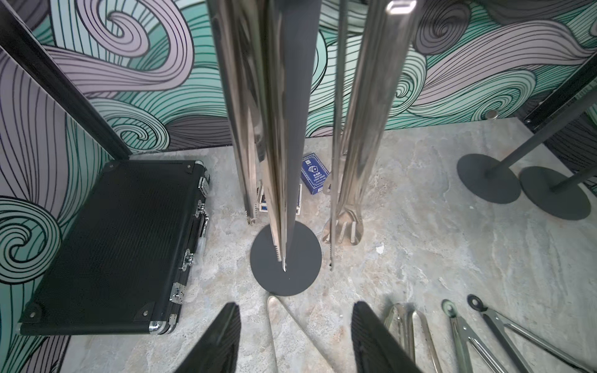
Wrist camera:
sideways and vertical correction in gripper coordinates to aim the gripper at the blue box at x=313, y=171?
4.7 centimetres right, then 10.4 centimetres down
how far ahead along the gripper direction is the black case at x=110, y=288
Around 17.2 centimetres
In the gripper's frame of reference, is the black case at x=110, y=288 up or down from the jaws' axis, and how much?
19.6 centimetres down
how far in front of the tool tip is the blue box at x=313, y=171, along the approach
Around 40.9 centimetres
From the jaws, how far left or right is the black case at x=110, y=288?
29.7 centimetres left
